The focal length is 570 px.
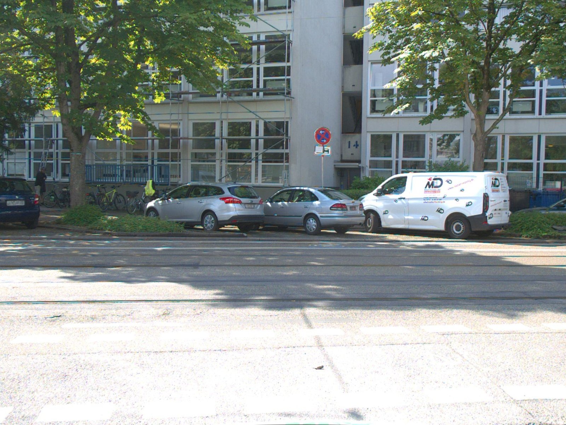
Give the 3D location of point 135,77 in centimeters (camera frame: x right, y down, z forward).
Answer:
(-498, -435, 1944)

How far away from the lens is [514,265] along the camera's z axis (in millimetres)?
10958

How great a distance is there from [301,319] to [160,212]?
509 inches

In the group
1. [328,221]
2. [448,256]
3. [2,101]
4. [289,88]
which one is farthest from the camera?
[289,88]

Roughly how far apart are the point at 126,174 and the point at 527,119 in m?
21.2

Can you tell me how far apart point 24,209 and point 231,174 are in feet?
37.8

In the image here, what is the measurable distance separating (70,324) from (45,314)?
49cm

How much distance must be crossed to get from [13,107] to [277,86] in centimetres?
1097

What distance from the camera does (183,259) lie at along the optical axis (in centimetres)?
1115

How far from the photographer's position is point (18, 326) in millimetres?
6192

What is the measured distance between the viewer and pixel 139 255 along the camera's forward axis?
11.7 metres

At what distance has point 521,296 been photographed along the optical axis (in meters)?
7.86

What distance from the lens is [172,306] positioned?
7094 millimetres

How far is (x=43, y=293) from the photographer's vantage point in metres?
7.66

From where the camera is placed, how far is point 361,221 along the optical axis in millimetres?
17804

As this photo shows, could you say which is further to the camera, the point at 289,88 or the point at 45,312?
the point at 289,88

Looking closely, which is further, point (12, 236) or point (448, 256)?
point (12, 236)

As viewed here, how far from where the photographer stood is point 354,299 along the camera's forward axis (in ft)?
25.0

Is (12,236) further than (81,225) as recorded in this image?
No

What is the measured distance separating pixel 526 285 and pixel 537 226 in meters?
10.1

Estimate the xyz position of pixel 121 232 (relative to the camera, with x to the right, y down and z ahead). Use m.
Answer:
(-4.42, 0.51, 15.76)

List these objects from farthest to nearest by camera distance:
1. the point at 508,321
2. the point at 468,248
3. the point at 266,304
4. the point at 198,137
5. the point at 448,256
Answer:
the point at 198,137 → the point at 468,248 → the point at 448,256 → the point at 266,304 → the point at 508,321

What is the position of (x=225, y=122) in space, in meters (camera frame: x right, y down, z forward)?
(-2.69, -4.03, 26.79)
